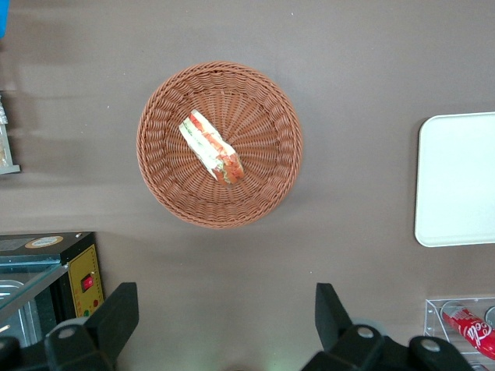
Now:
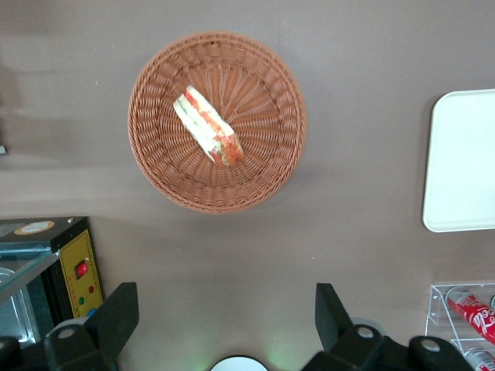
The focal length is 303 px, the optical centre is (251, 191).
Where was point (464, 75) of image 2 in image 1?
[446, 101]
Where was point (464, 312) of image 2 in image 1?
[459, 326]
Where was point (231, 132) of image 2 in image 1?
[232, 152]
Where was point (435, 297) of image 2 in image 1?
[430, 311]
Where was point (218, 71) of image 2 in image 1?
[221, 97]
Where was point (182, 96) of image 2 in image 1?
[187, 119]
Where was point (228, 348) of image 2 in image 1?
[227, 363]
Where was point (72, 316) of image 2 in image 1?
hidden
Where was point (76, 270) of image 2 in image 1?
[82, 283]
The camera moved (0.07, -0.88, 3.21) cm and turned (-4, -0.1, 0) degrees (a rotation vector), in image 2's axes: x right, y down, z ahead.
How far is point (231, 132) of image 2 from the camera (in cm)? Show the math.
In image 1: (232, 152)
Lens distortion: small
Without the rotation = (232, 152) rotated by (4, 0.1, 0) degrees = (232, 130)
Disparity in y = 130 - 132 = -2 px, too small to triangulate
Depth ≈ 43.2 cm
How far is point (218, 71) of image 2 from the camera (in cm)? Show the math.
In image 1: (221, 97)
Lens distortion: small
Without the rotation = (221, 97) rotated by (4, 0.1, 0) degrees = (221, 73)
Disparity in x = 221 - 218 = 3 px, too small to triangulate
Depth ≈ 51.8 cm
